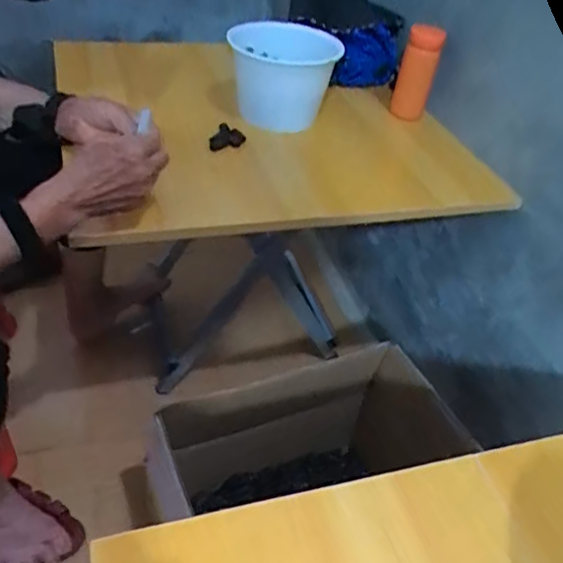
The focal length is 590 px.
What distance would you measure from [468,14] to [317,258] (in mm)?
578

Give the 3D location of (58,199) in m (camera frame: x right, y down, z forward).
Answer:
(-0.222, -0.082, 0.583)

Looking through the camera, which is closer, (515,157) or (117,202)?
(117,202)

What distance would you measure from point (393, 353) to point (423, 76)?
0.456m

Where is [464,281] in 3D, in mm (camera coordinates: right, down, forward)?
(301, -1, 965)

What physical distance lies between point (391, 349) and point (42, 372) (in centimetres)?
65.7

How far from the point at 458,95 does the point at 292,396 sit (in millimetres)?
587

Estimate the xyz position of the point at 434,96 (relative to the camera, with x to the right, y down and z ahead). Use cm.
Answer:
(28.0, -33.8, 107.2)

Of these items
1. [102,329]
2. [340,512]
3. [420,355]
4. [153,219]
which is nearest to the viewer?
[340,512]

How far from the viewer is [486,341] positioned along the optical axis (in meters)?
0.933

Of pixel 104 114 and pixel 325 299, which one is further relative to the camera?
pixel 325 299

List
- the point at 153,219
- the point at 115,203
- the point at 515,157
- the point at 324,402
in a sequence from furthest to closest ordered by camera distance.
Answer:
the point at 324,402
the point at 515,157
the point at 153,219
the point at 115,203

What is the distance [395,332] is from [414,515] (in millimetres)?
825

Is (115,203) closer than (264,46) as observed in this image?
Yes

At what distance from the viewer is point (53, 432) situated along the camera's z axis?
1.029m

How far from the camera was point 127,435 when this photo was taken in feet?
3.376

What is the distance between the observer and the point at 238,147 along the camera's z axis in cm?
87.8

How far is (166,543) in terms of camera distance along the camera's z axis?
394 mm

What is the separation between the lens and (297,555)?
1.315 ft

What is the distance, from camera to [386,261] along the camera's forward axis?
1.205m

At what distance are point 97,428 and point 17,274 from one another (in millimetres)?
422

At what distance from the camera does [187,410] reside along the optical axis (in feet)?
2.486

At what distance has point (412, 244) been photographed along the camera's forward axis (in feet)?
3.734
